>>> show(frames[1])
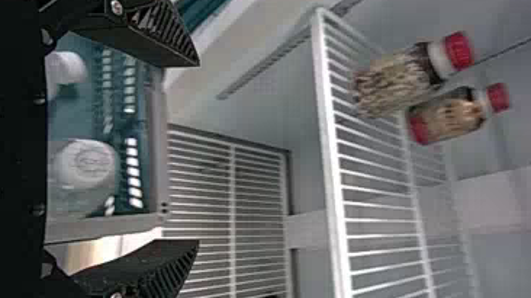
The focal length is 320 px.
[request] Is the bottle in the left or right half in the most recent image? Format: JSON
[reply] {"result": "right"}
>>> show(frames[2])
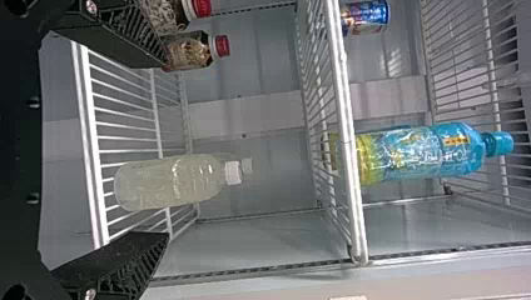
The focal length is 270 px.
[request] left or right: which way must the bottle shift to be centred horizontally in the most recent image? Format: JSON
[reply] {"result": "right"}
